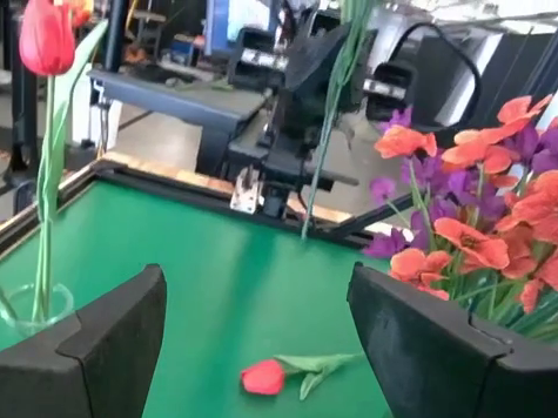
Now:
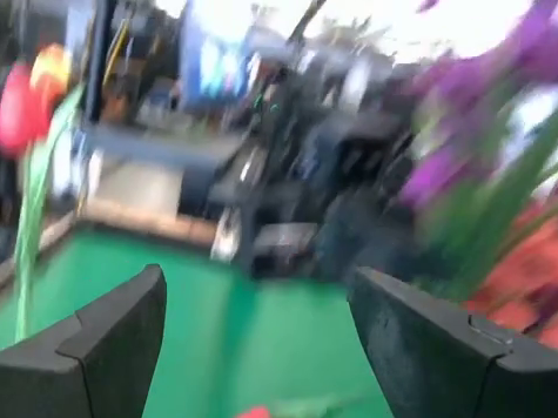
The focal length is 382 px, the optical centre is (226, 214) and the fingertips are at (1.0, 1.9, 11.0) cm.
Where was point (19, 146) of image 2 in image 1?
[42, 72]
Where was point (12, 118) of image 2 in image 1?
[34, 41]
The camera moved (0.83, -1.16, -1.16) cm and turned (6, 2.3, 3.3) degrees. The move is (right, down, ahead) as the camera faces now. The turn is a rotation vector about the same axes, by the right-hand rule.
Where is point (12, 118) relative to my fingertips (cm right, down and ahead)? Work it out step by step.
In image 1: (34, 41)
Lens distortion: small
Without the rotation = (34, 41) rotated by (-6, -2.3, -3.3) degrees = (14, 95)
Shift in y = 95 - 118 = -23 px
Pixels from centre = 95 - 214 = -119 px
Depth = (focal length * move down - pixels from centre * move ahead) / shift = (382 * (-1.16) - (-119) * (-1.16)) / (-23) = (-443.12 - 138.04) / (-23) = -581.16 / (-23) = 25.3 cm
Right of the camera ≈ -14.3 cm
Down from the camera ≈ -6.5 cm
From the fingertips = (right, down, depth) - fingertips = (-14.3, -6.5, 25.3) - (1.0, 1.9, 11.0) = (-15.3, -8.4, 14.3) cm
Is that point where the fingertips would close? no
